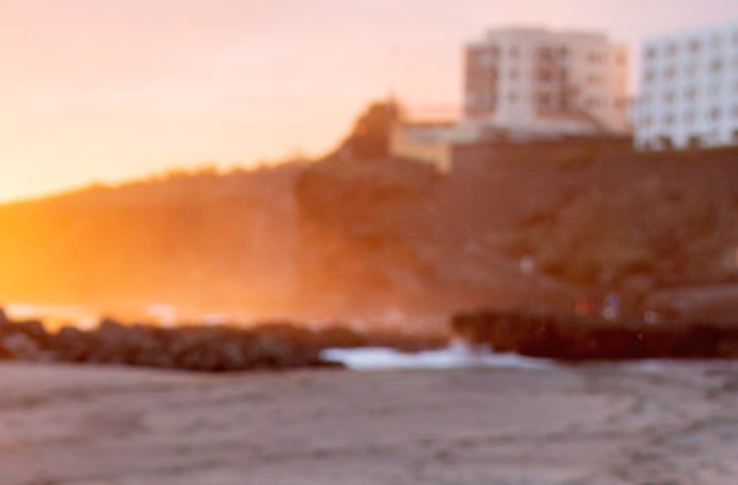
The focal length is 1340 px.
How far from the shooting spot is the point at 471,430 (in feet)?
40.2

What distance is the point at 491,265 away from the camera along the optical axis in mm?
71641

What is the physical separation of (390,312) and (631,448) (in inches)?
2374

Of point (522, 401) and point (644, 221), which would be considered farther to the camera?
point (644, 221)

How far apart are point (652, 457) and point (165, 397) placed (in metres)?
5.73

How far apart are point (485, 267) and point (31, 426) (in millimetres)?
60506

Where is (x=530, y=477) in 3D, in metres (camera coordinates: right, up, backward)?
(1.15, -1.67, -9.56)

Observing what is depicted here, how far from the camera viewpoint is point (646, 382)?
1706 cm

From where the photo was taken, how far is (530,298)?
6691cm

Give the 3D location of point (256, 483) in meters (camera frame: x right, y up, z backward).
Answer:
(-0.77, -1.65, -9.11)

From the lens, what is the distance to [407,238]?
75.7 meters

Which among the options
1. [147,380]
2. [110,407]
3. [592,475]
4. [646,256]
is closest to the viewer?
[592,475]

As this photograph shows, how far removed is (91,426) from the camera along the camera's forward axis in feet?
39.3

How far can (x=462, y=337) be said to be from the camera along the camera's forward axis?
26394mm

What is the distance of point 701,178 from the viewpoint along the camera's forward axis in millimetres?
75789

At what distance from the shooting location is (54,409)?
1303 cm

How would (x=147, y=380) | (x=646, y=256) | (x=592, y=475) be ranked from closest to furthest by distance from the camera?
(x=592, y=475) → (x=147, y=380) → (x=646, y=256)

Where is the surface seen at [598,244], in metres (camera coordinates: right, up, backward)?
(12.50, -0.12, -73.50)

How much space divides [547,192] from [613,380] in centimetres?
6325

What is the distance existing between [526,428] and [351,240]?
65.4m

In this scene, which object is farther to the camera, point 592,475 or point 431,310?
point 431,310

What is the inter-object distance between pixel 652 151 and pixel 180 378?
66.3 meters

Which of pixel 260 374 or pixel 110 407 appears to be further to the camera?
pixel 260 374
